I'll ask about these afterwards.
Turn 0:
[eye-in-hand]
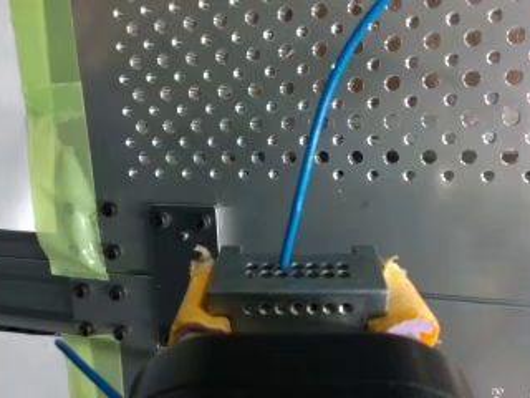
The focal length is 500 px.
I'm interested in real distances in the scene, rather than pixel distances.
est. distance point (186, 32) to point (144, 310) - 188 mm
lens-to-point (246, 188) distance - 311 mm
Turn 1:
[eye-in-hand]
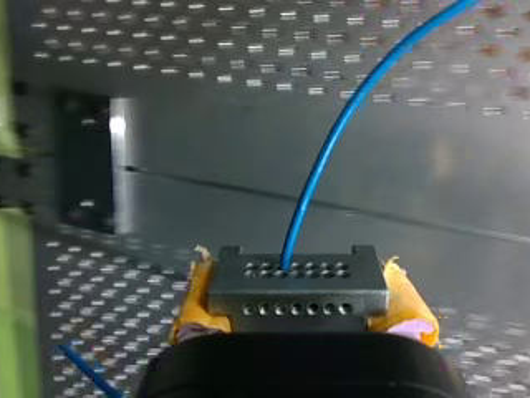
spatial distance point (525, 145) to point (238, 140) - 170 mm
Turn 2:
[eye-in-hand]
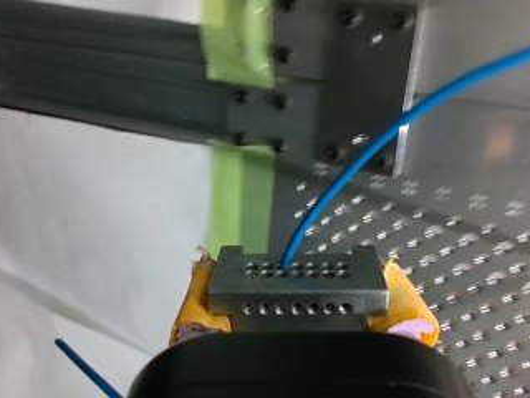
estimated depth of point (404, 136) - 299 mm
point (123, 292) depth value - 455 mm
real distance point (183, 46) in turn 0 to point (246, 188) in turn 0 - 94 mm
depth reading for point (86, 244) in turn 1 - 386 mm
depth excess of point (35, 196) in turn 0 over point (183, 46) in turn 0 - 53 mm
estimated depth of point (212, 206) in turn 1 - 342 mm
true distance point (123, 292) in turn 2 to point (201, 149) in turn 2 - 167 mm
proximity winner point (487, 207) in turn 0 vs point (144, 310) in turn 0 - point (487, 207) in turn 0
